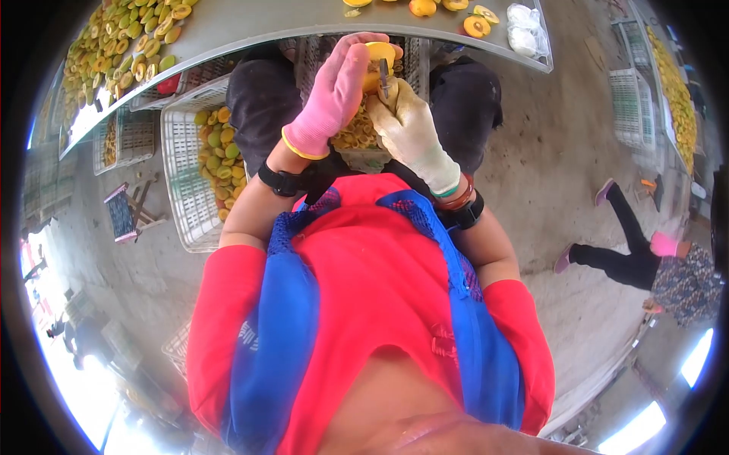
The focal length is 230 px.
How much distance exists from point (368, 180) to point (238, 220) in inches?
9.32

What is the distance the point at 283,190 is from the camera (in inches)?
11.25

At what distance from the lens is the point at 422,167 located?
0.865 ft

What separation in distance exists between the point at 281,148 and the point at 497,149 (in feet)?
2.947

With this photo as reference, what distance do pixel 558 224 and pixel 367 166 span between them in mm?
1056

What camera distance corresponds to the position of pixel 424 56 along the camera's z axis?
492 millimetres

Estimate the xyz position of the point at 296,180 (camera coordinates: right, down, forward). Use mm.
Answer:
(-101, -59, 288)

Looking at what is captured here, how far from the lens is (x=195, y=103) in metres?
0.558

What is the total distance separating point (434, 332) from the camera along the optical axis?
199 mm

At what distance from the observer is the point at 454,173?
0.893ft

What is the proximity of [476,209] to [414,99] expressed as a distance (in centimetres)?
16.5

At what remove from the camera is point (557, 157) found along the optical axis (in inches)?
34.06

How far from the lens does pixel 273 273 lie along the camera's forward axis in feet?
0.639

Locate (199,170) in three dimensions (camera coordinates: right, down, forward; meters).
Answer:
(-0.678, -0.213, 0.693)

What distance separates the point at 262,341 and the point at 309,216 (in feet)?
0.712

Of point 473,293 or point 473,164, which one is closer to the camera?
point 473,293

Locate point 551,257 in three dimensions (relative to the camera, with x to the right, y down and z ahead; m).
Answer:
(1.001, 0.184, 1.034)

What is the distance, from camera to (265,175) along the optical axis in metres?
0.273

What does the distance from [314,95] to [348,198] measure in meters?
0.196
